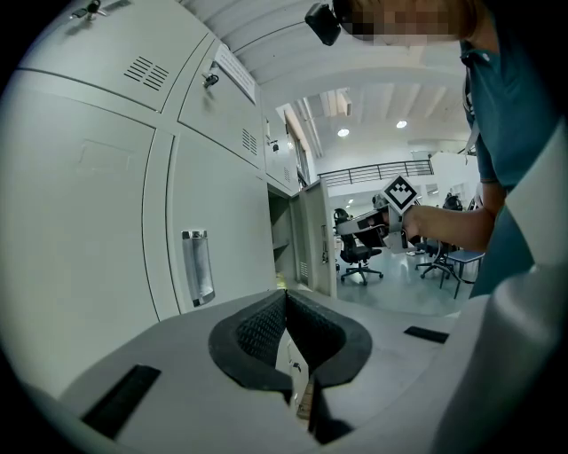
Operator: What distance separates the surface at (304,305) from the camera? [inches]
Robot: 3.2 inches
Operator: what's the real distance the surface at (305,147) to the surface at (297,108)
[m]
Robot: 2.066 meters
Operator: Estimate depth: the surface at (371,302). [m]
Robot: 1.430 meters
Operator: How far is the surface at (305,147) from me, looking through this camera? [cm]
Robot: 577.1 centimeters
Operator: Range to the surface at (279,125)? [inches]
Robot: 23.9 inches
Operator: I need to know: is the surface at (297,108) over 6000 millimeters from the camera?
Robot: no
